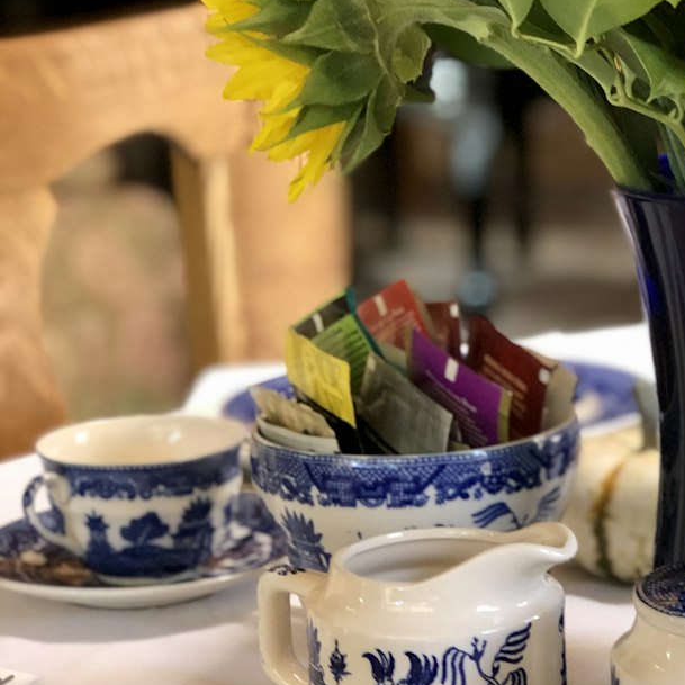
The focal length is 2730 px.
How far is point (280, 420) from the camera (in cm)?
126.8
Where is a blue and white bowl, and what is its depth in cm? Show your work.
Position in the image: (409, 492)
Opposite edges: (266, 504), (571, 474)
Apparent size = sqrt((571 - 266)^2 + (504 - 474)^2) = 306 px
Actual size ≈ 13.8 cm
Depth = focal length * actual size / apparent size = 2730 * 13.8 / 306 = 123.1 cm
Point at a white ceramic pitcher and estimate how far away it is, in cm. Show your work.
Position in the image: (430, 663)
Opposite edges: (268, 672), (561, 650)
Apparent size = sqrt((561 - 268)^2 + (672 - 650)^2) = 294 px
Actual size ≈ 12.0 cm
Depth = focal length * actual size / apparent size = 2730 * 12.0 / 294 = 111.4 cm
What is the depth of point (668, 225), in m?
1.141
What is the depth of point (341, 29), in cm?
106.4
